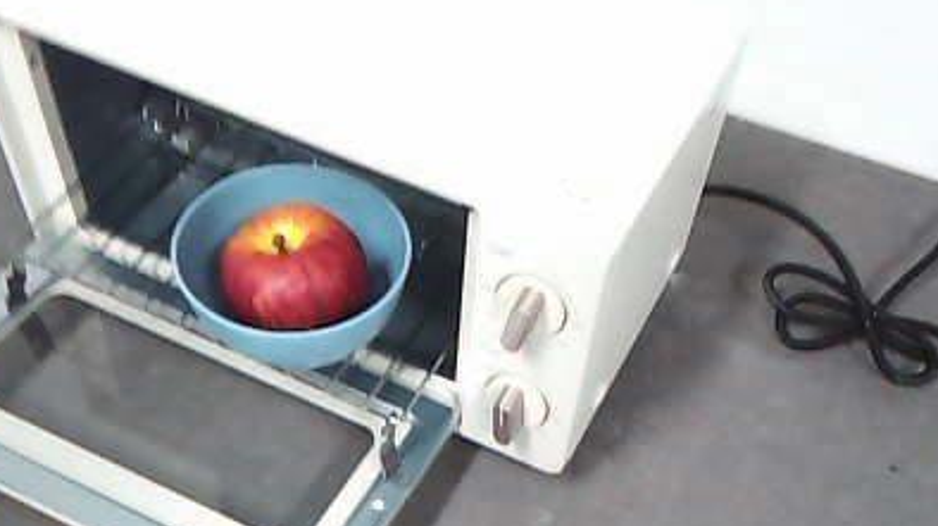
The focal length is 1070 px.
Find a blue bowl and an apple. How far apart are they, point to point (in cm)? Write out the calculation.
Blue bowl: at (267, 186), depth ≈ 55.9 cm
Apple: at (296, 272), depth ≈ 51.7 cm
Offset in the image plane ≈ 5.5 cm
Depth offset = 55.9 - 51.7 = 4.2 cm
Distance = √(offset in the image plane² + depth offset²) = √(5.5² + 4.2²) = 6.9 cm
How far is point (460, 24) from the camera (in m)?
0.551
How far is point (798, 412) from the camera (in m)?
0.681
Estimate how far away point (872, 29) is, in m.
0.755
